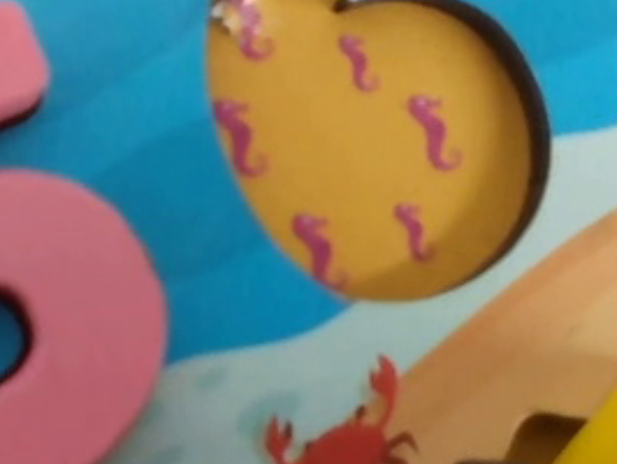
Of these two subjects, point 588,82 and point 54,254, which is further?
point 588,82

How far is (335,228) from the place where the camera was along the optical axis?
124 mm

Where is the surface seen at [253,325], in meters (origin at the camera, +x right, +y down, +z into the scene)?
(-0.005, 0.008, 0.118)

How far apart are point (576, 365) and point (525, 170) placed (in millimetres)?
18

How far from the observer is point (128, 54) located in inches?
4.62

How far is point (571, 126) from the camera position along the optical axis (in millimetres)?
130

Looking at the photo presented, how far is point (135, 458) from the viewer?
0.374 feet

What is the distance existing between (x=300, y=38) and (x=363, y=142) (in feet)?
0.04

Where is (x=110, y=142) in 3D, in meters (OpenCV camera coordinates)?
(-0.016, -0.007, 0.116)

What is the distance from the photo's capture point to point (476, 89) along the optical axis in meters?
0.13

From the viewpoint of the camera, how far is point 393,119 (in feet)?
0.42

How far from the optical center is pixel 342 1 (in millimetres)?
125

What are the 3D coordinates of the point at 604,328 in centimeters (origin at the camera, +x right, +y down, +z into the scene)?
(2.6, 0.9, 12.8)

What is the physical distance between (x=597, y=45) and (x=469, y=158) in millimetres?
16

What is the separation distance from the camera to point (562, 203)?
12.8cm

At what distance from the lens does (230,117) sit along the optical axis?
0.401ft

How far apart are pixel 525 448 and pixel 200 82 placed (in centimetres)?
4.3
